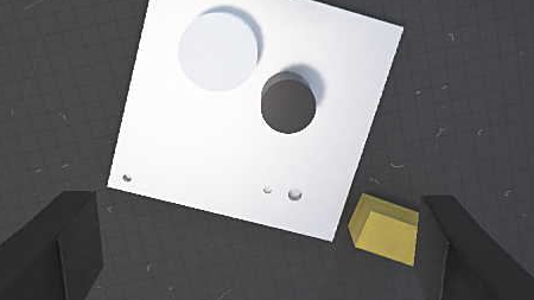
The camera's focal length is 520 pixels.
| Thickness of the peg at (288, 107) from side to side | 3.5 cm |
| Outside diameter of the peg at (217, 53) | 5.1 cm |
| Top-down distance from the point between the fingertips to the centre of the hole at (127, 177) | 11.9 cm |
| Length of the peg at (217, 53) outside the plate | 1.9 cm |
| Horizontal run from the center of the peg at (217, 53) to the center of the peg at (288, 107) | 5.5 cm |
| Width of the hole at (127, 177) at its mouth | 0.6 cm |
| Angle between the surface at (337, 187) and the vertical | 90 deg |
